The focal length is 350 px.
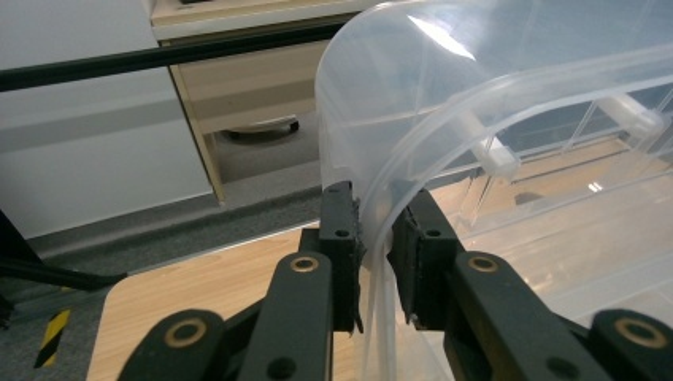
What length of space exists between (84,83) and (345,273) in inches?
50.87

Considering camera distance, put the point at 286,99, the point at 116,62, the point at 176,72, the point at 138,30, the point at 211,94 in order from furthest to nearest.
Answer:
the point at 286,99 → the point at 211,94 → the point at 176,72 → the point at 138,30 → the point at 116,62

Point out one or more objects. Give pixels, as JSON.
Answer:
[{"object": "lid", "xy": [413, 119]}]

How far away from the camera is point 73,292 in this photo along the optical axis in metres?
1.136

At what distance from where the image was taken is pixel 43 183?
1.168 metres

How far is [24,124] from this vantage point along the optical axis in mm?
1053

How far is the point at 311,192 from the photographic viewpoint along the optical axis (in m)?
1.505

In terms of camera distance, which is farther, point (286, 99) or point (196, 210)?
point (196, 210)

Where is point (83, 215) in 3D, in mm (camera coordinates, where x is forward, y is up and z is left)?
(1279, -93, 951)

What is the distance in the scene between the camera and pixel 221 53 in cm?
87.0

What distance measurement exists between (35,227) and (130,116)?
1.862 ft

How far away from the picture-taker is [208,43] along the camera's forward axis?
2.798ft

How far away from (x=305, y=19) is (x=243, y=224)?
0.793 metres

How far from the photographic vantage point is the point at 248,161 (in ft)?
5.659

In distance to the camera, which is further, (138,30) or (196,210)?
(196,210)

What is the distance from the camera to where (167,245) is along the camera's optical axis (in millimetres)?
1307

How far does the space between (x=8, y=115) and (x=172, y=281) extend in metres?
1.060

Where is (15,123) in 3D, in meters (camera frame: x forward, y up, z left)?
(1.044, 0.205, 0.983)
